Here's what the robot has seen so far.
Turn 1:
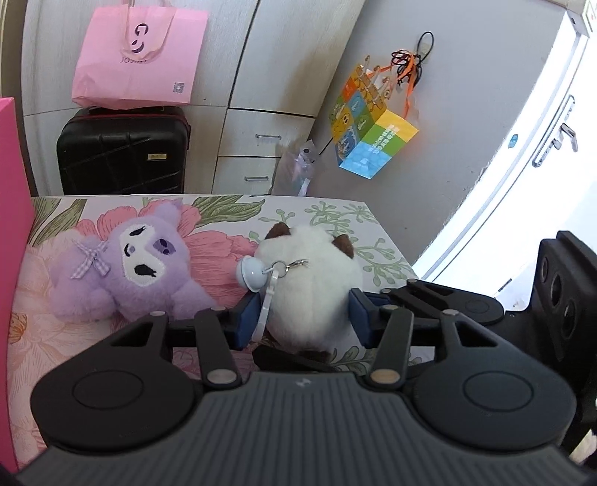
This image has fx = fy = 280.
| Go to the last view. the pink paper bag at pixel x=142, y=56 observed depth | 48.2cm. |
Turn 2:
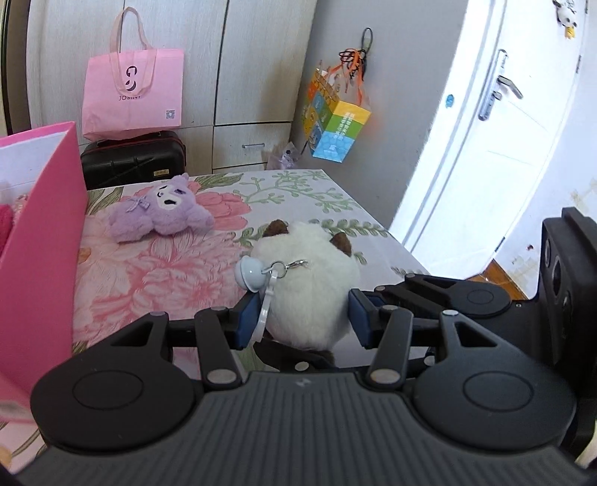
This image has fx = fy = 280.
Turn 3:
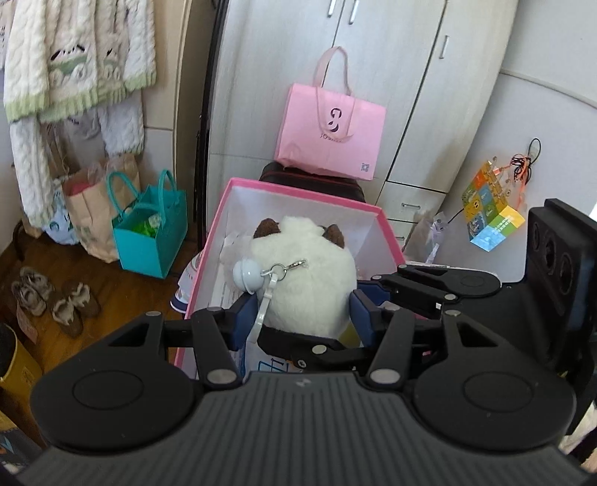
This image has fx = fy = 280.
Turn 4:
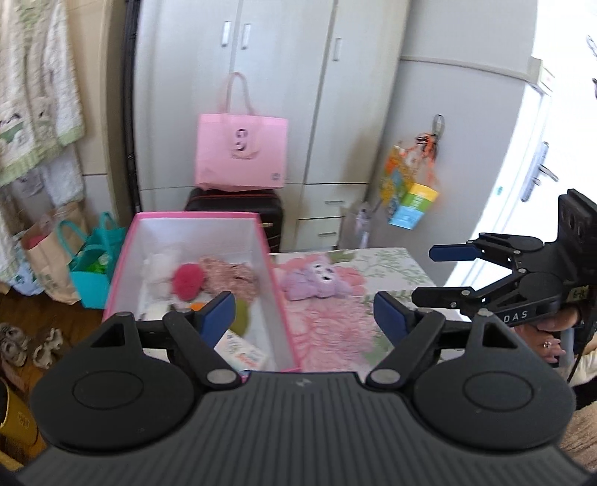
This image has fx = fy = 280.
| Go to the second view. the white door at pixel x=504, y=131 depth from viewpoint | 66.0cm. |
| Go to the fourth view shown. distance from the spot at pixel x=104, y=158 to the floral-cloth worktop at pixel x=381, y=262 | 112.7cm. |
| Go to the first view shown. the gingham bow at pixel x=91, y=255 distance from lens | 12.7cm. |
